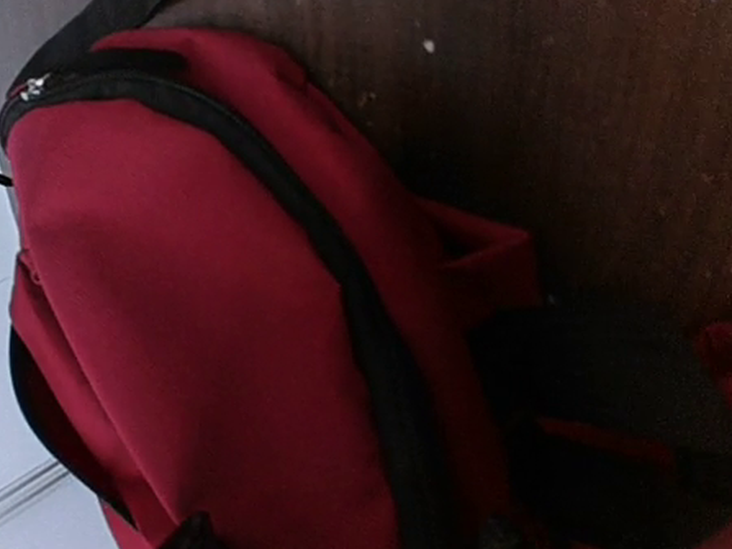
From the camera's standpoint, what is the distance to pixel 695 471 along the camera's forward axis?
0.078 m

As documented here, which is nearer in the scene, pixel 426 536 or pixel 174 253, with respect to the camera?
pixel 426 536

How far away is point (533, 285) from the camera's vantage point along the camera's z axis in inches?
4.97

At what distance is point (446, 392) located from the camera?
0.110 metres

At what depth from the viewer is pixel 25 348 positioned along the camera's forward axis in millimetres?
220

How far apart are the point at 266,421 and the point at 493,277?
0.193 feet

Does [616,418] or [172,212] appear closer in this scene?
[616,418]

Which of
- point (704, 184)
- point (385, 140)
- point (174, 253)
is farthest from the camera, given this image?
point (385, 140)

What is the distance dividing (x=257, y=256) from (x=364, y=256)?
0.023 m

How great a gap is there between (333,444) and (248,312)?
33mm

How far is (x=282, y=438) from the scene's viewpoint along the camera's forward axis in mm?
103

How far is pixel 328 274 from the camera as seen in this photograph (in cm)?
11.6

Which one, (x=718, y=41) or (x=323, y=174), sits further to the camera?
(x=323, y=174)

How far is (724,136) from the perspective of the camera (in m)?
0.093

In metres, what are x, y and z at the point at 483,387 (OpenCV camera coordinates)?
(0.026, 0.025, 0.119)

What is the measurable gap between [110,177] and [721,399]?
0.142 meters

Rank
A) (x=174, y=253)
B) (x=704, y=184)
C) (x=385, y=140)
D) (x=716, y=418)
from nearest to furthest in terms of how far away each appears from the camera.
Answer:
(x=716, y=418)
(x=704, y=184)
(x=174, y=253)
(x=385, y=140)

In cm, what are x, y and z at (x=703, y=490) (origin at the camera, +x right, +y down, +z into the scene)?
(5.6, 3.6, 7.6)

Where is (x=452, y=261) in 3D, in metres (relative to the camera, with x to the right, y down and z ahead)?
(0.020, -0.003, 0.123)

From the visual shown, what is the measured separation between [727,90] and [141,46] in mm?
162

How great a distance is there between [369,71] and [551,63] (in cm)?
5.3

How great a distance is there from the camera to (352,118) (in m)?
0.155

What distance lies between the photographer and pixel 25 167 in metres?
0.142
